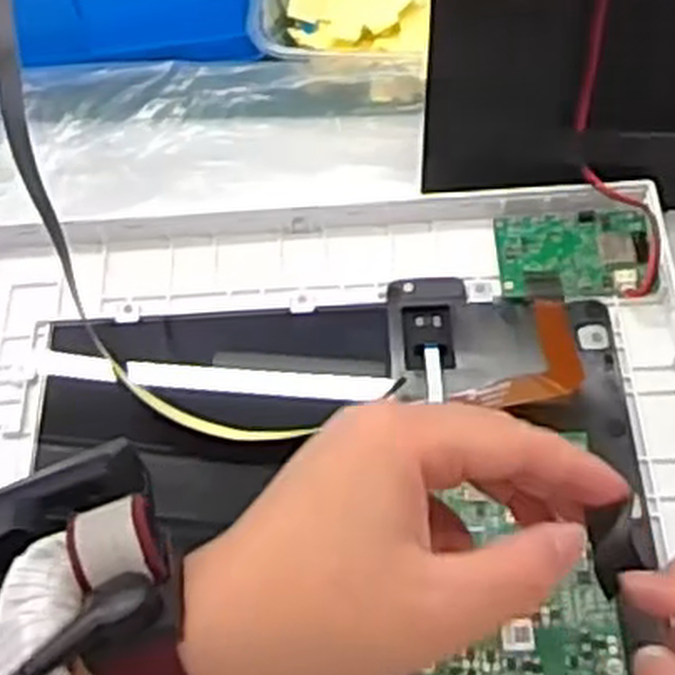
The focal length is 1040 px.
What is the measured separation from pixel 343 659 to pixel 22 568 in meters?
0.080

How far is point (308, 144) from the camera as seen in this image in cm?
48.5

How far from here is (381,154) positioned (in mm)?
477

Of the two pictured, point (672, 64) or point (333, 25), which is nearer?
point (672, 64)

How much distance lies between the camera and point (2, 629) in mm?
239

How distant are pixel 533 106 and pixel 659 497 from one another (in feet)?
0.528

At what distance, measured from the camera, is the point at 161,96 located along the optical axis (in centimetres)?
47.5

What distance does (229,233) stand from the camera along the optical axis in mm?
462

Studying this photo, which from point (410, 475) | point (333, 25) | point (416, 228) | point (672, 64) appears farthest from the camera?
point (333, 25)

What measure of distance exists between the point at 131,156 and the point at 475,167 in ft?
0.549

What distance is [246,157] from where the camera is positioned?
0.484 metres

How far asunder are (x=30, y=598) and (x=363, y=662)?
0.257 ft

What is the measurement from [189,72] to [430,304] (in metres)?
0.159

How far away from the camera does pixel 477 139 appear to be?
435mm

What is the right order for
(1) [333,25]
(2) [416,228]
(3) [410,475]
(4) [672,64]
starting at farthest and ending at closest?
1. (1) [333,25]
2. (2) [416,228]
3. (4) [672,64]
4. (3) [410,475]

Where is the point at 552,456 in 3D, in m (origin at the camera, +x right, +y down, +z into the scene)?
(0.055, 0.030, 0.269)

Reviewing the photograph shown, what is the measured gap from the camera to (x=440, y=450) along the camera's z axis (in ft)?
0.833

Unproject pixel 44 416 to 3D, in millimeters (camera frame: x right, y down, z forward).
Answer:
(-120, 32, 425)

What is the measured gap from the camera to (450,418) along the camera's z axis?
0.260m

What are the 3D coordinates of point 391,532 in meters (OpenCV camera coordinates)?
(0.012, 0.045, 0.244)

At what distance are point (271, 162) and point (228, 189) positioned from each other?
0.025m

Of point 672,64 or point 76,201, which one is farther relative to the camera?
point 76,201
